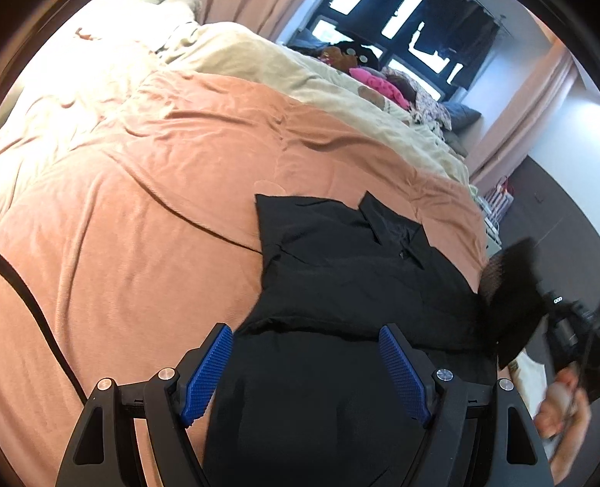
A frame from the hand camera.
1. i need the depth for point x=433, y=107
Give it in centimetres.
About 122.8 cm.
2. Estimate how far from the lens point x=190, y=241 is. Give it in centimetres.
About 24.0 cm.
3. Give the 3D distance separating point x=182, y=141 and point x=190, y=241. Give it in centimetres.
About 23.1 cm.
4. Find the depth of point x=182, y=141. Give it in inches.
About 13.9 in.
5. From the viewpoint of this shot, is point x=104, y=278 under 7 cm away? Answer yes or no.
No.
